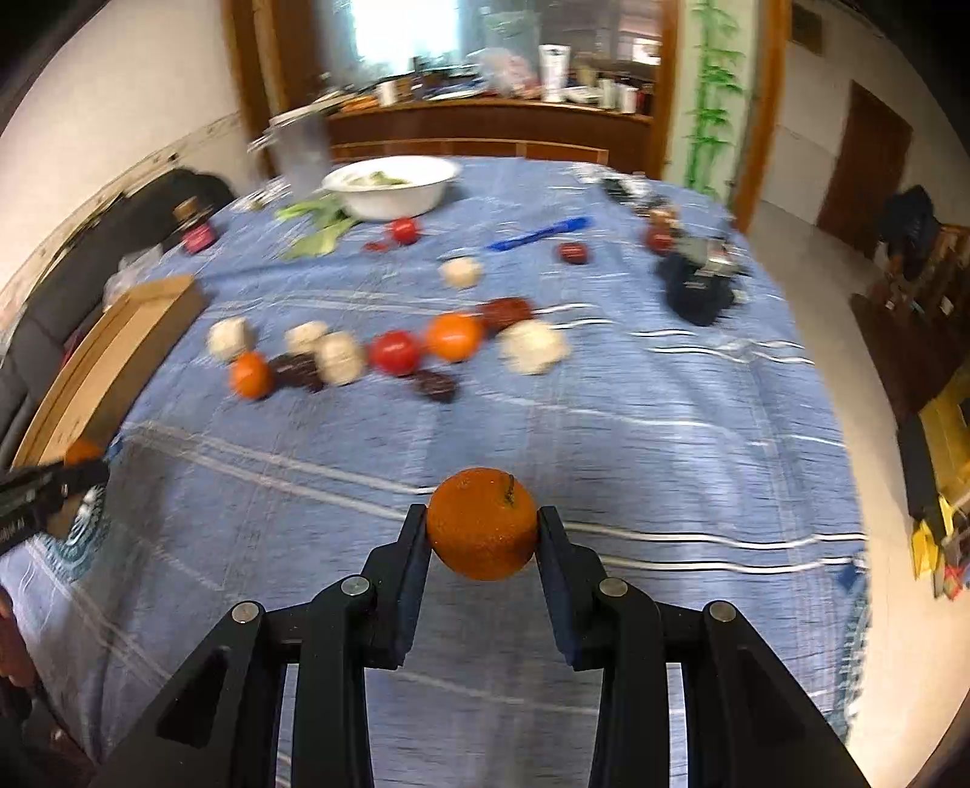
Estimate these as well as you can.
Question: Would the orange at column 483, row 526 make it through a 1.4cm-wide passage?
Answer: Nope

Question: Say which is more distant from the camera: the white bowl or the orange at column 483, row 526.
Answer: The white bowl

